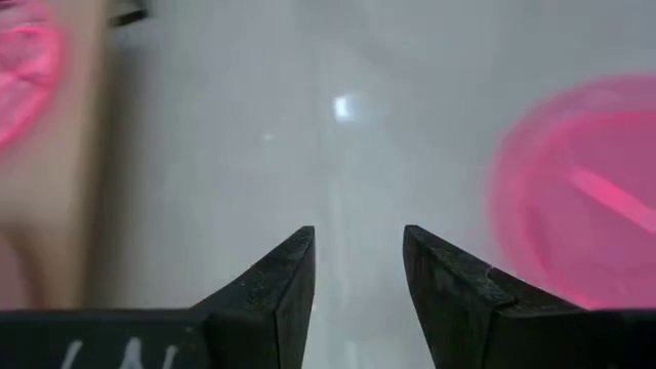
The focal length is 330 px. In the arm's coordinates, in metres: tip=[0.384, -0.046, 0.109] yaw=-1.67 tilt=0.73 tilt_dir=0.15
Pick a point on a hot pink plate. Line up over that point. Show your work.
Hot pink plate: pixel (584, 205)
Where the gripper would land: (384, 276)
Error right in the picture ≈ 0.116 m
Error up in the picture ≈ 0.036 m
Picture right, in the arm's axes = (cos(yaw), sin(yaw)) = (cos(-1.67), sin(-1.67)) = (-0.099, -0.995)
Picture up, in the arm's axes = (-sin(yaw), cos(yaw)) = (0.995, -0.099)
Move = error right · picture right + error up · picture up = 0.116 · (-0.099, -0.995) + 0.036 · (0.995, -0.099) = (0.024, -0.119) m
New position = tip + move = (0.384, -0.046) + (0.024, -0.119) = (0.408, -0.165) m
Length of the move = √(0.024² + (-0.119)²) = 0.121 m
Lined up before moving (within 0.02 m)? 0.121 ≥ 0.02, so no
